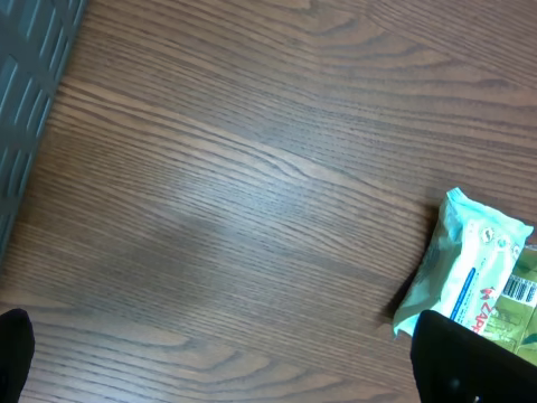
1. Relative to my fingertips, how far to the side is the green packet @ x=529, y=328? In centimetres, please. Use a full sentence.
Seen from the wrist camera, the green packet @ x=529, y=328 is offset from the fingertips by 25.3 cm to the right.
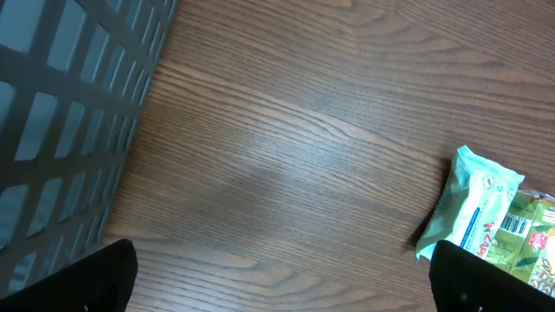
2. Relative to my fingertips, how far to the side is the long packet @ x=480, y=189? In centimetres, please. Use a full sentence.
Seen from the wrist camera, the long packet @ x=480, y=189 is offset from the fingertips by 19.8 cm to the right.
